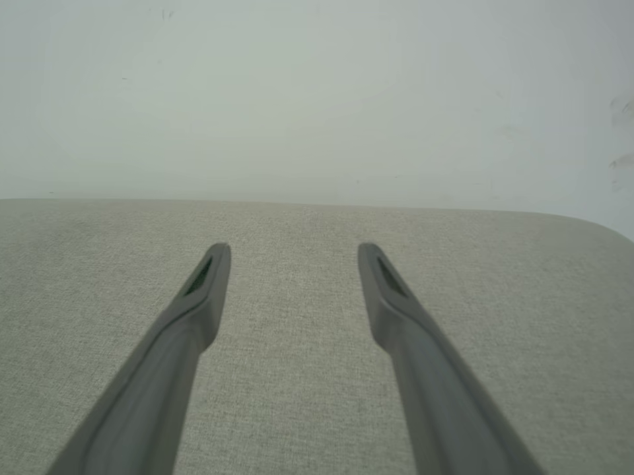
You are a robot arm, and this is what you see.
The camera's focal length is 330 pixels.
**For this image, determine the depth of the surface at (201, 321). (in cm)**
7.9 cm

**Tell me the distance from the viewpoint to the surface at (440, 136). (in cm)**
55.0 cm

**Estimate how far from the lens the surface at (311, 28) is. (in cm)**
47.5 cm

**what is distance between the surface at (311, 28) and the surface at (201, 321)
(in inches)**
20.4 in

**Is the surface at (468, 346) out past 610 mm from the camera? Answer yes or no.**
no

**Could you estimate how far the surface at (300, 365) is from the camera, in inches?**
9.1 in

